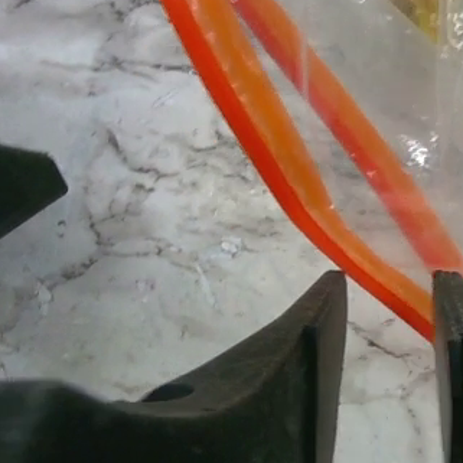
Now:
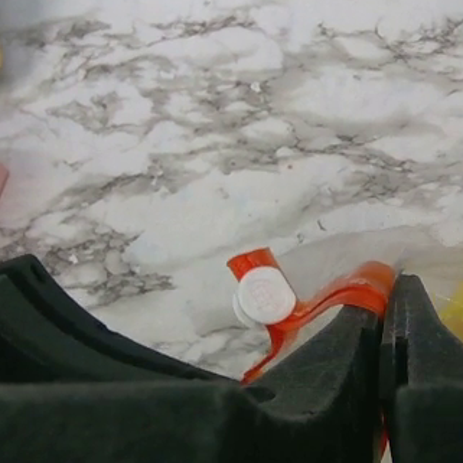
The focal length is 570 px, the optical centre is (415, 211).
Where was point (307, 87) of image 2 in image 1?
out of view
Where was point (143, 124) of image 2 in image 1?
out of view
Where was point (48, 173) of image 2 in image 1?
out of view
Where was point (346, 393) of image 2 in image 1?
on the gripper
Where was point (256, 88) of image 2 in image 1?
out of view
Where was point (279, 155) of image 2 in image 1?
out of view
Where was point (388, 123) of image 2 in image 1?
out of view
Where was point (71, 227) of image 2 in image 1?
out of view
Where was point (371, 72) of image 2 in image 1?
out of view
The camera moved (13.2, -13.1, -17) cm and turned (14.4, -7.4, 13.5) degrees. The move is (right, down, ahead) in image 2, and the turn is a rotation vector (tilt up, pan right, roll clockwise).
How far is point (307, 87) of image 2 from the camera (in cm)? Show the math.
Same point in image 1: out of view, so can't triangulate
Depth ≈ 49.7 cm
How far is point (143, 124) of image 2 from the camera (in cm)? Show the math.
Same point in image 1: out of view, so can't triangulate
Depth ≈ 49.4 cm
